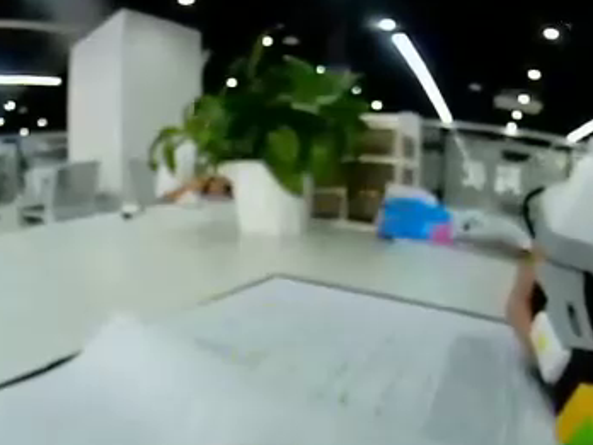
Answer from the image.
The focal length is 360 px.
How far into the scene is the spot at pixel [101, 28], counting from the camera?
=> It's about 289.2 centimeters away.
From where this photo was taken, how far away is the potted plant at [270, 127]? Don't guess: give can't see it if it isn't shown.
=> Looks like 56.3 centimeters.
What's farther from the viewpoint: the spot at pixel [406, 345] or the spot at pixel [48, 234]?
=> the spot at pixel [48, 234]
